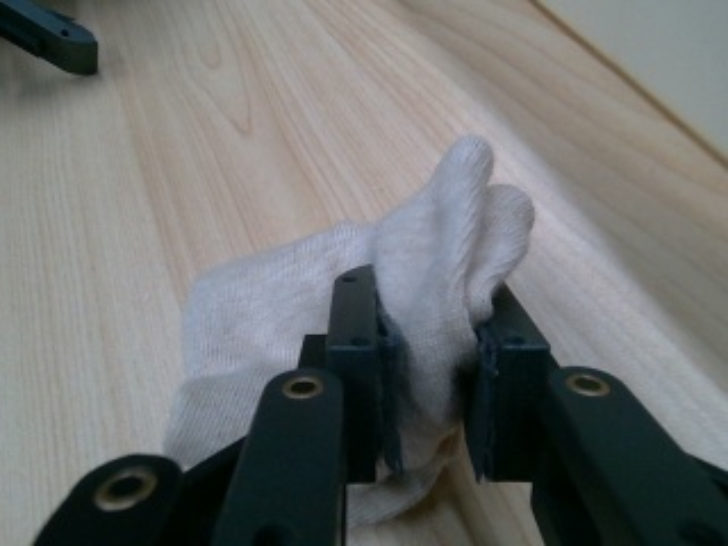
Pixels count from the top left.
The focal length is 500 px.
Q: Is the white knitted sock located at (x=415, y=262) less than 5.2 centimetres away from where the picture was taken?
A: No
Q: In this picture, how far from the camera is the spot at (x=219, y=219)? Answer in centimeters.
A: 16.6 centimetres
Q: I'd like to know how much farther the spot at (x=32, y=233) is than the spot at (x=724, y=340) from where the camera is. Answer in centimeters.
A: 7.5 centimetres
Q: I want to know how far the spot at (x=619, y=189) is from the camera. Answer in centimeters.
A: 13.6 centimetres
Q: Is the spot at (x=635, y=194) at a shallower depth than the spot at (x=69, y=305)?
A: Yes
